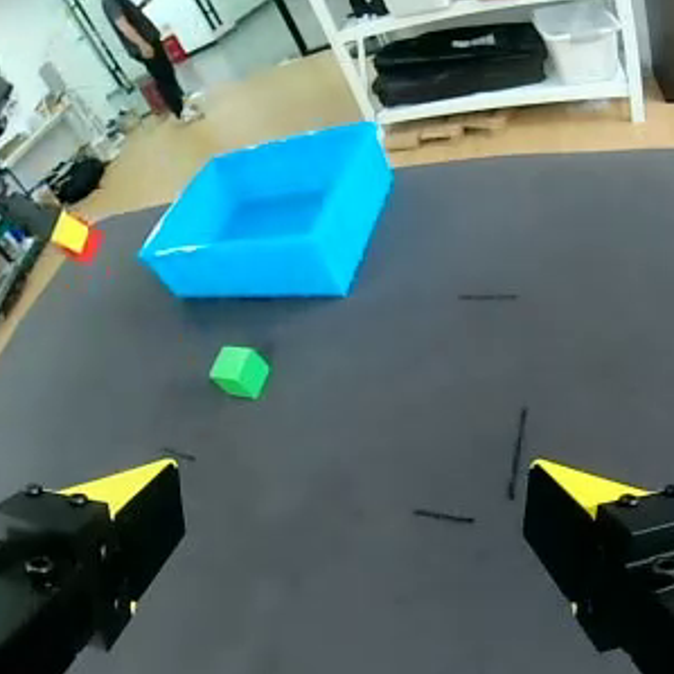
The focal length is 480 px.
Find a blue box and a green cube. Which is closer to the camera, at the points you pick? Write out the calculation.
Blue box: at (271, 215), depth: about 53.2 cm
Green cube: at (240, 370), depth: about 35.0 cm
Comparison: 35.0 < 53.2
Closer to the camera: green cube
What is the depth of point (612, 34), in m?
1.361
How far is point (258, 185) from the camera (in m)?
0.538
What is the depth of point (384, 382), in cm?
33.1
